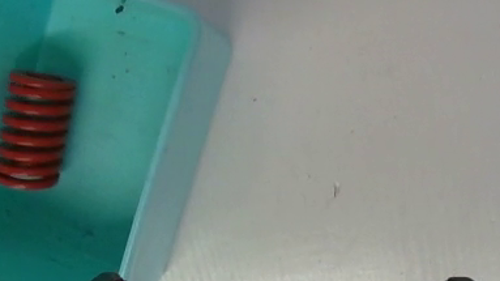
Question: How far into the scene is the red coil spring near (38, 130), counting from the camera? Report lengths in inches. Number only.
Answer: 9.3

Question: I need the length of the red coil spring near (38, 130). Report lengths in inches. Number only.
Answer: 2.2

